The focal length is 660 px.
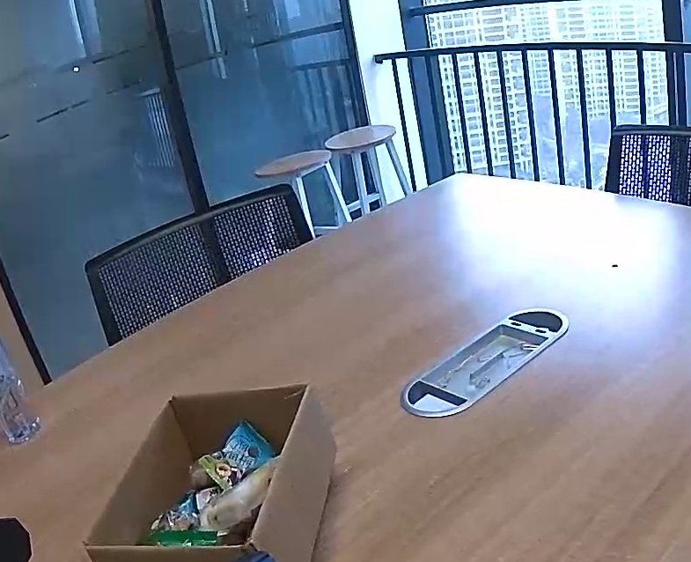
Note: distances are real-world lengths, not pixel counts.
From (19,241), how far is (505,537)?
207.6 centimetres

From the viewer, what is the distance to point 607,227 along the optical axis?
1.02 metres

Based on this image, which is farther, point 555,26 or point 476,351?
point 555,26

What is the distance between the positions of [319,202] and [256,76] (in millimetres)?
616

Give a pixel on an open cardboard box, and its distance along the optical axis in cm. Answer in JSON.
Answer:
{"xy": [291, 492], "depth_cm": 48.4}

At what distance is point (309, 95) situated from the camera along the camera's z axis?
8.929 ft

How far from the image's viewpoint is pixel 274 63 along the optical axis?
2.58 metres

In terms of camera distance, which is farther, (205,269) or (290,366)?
(205,269)

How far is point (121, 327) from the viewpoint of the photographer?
3.928ft

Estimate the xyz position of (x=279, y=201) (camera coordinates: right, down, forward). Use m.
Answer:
(-0.134, -0.160, 1.313)

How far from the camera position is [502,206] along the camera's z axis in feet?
3.99

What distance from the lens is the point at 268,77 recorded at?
2.58 metres

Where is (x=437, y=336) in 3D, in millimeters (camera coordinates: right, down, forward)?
(114, 68, 814)

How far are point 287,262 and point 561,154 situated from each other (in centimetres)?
135.6

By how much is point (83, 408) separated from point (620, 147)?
1097 mm

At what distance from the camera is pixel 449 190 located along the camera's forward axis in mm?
1374

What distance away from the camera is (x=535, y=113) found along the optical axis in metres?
2.21

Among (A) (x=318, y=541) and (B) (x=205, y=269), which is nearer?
(A) (x=318, y=541)
